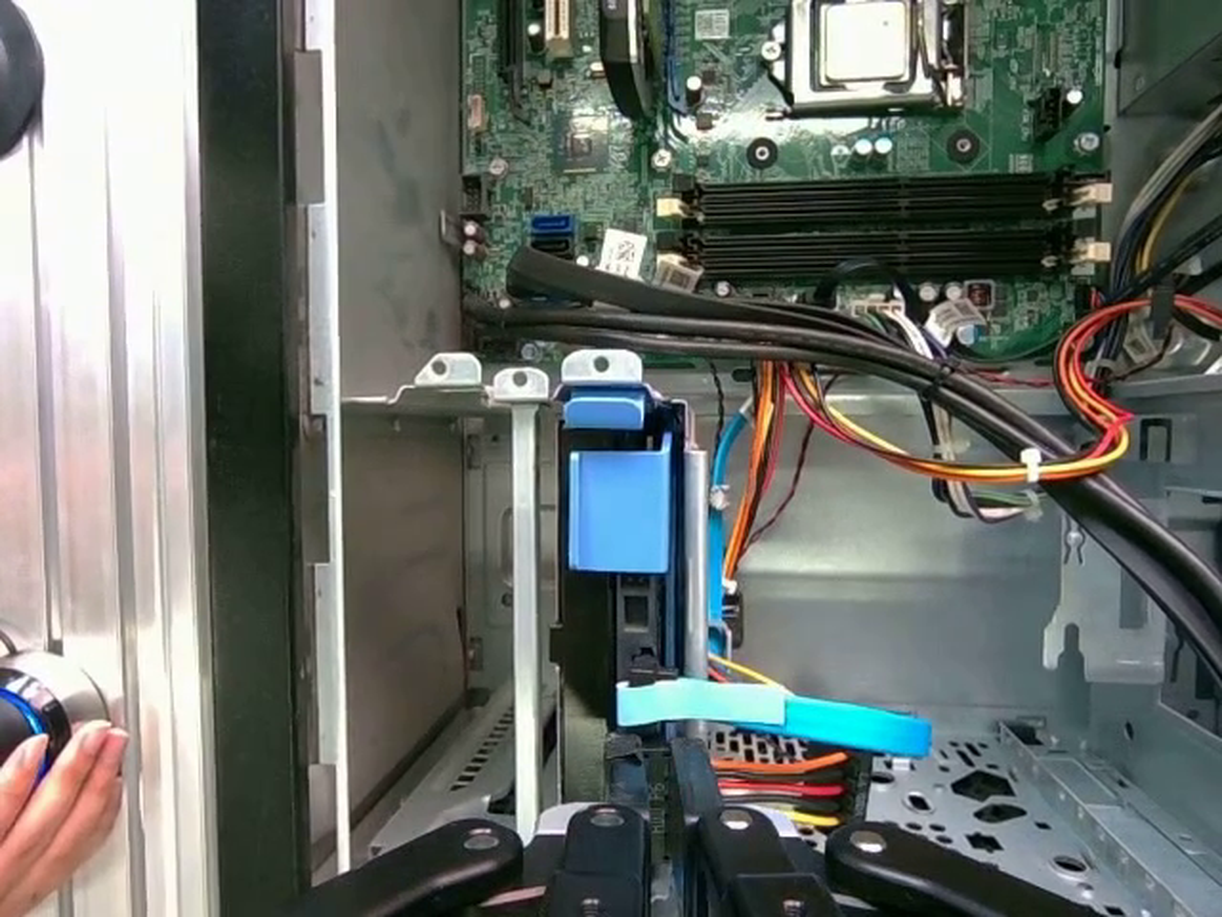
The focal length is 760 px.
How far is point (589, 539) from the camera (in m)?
0.164
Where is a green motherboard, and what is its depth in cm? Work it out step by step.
Pixel: (548, 144)
Edge pixels: (464, 149), (1102, 149)
Apparent size = 1102 - 464 = 638 px
Physical size: about 24.5 cm
Distance from the camera = focal length * physical size / apparent size = 760 * 24.5 / 638 = 29.2 cm
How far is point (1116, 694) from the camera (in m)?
0.274
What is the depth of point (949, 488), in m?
0.251
